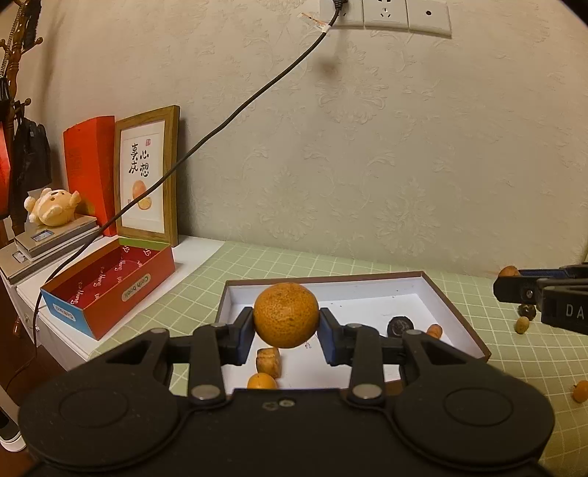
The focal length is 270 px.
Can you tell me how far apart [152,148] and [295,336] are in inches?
25.48

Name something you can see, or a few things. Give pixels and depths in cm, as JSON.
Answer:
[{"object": "mandarin", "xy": [286, 314], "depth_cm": 13.5}, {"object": "white tray", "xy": [455, 312], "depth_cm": 33.6}]

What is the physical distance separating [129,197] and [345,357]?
75.4 cm

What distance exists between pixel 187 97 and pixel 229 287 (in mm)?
486

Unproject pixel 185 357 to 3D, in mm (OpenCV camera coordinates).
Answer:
(-40, 42, 95)

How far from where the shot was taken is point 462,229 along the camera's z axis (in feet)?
1.601

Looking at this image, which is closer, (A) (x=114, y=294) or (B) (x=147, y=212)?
(A) (x=114, y=294)

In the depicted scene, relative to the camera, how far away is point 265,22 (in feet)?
1.438

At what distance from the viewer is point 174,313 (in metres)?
0.407

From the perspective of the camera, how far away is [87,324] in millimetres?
313

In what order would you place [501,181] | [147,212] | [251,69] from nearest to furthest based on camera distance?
[501,181], [251,69], [147,212]

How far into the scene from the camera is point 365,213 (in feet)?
1.804

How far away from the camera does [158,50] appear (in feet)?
1.744

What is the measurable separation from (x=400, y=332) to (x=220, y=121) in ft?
1.844

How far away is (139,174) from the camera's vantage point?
24.80 inches

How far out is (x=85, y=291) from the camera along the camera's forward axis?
44.4 centimetres

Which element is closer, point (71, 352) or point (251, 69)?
point (71, 352)

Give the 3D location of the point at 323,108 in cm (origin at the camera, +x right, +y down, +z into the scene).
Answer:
(6.9, -27.9, 49.0)
